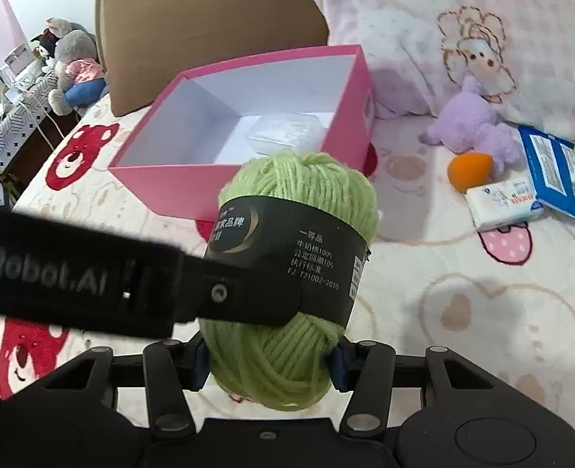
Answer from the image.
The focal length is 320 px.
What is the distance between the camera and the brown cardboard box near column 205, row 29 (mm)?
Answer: 500 mm
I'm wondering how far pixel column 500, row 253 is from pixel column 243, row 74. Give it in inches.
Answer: 15.5 in
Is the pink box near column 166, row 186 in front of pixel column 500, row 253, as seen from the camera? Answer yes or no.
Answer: No
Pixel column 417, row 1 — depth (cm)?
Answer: 29.5 cm
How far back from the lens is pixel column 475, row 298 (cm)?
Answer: 24.9 cm
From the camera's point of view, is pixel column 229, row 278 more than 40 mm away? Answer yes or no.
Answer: Yes
